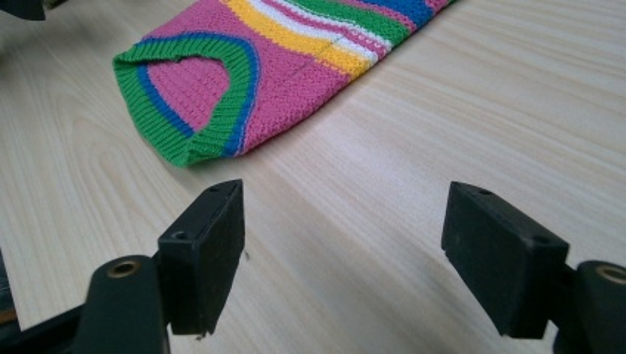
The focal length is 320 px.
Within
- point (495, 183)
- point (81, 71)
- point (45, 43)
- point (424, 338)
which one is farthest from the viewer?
point (45, 43)

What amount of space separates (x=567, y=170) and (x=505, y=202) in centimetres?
6.7

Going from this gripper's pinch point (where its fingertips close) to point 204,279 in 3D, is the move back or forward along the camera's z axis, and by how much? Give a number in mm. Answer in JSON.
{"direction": "back", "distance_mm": 45}

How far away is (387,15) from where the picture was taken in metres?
0.186

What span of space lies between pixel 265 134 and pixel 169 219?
64 millimetres

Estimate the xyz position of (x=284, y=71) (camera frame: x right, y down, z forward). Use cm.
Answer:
(-1.6, -6.1, 18.5)

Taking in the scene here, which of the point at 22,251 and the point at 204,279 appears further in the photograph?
the point at 22,251

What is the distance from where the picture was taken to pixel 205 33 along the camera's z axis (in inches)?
8.96

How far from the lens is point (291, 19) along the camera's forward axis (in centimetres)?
21.2

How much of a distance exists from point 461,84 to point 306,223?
102mm

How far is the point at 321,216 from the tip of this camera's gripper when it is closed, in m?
0.030

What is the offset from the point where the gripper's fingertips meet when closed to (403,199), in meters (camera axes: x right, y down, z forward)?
(0.029, 0.003, 0.022)

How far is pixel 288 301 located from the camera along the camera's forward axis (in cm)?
12.5

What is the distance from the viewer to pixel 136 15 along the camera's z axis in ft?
0.939

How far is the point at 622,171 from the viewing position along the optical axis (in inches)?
4.67

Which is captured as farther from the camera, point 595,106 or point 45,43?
point 45,43

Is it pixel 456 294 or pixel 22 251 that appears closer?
pixel 456 294

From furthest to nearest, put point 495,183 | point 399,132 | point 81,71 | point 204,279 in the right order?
point 81,71
point 399,132
point 495,183
point 204,279

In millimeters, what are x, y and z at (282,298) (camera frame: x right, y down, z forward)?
(-12, 48, 126)

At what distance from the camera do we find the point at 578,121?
0.133 m

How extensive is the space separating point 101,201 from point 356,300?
150 mm

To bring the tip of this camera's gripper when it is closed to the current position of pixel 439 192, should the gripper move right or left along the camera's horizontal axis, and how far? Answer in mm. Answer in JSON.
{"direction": "right", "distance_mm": 43}

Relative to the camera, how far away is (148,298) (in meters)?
0.056

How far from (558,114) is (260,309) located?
0.489 ft

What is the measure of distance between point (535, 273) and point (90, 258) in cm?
18.3

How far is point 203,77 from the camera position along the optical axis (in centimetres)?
20.8

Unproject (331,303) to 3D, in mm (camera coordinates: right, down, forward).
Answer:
(7, 48, 120)
